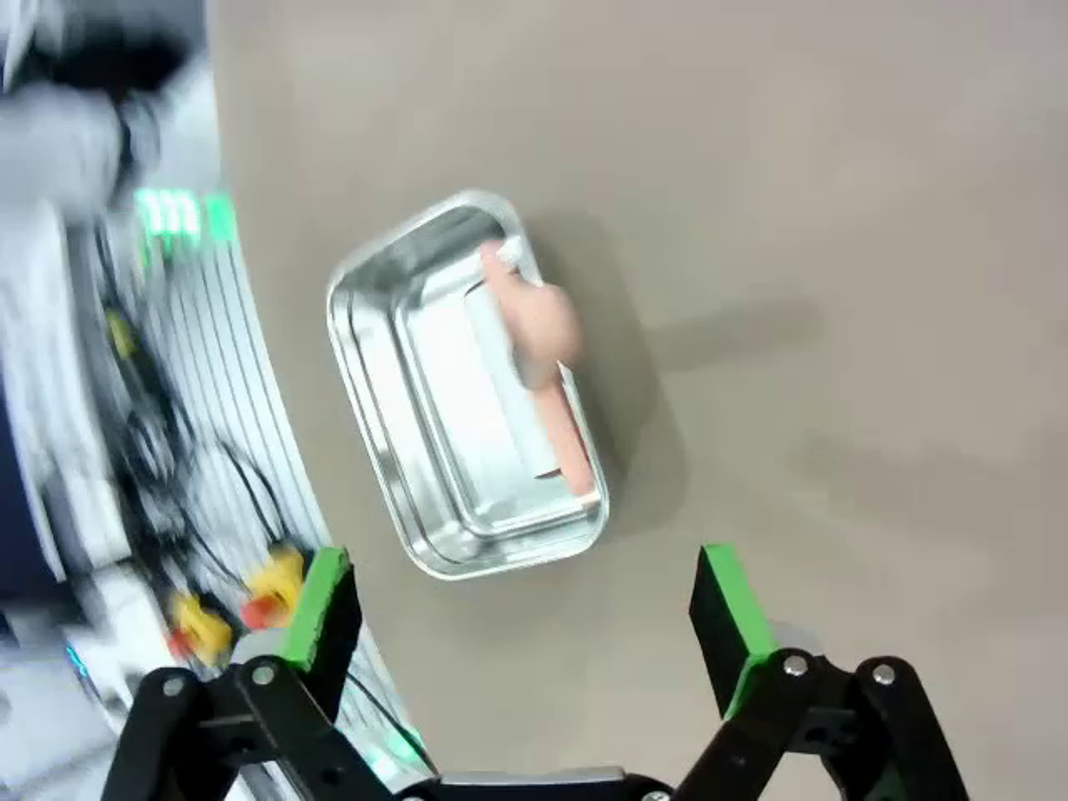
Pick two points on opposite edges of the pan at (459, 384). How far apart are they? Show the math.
Real span: about 18.9 cm
Opposite edges: (407, 220), (518, 567)
Span in pixels = sqrt((518 - 407)^2 + (567 - 220)^2) = 364 px
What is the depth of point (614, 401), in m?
0.334
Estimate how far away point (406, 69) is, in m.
0.358
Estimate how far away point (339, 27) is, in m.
0.375
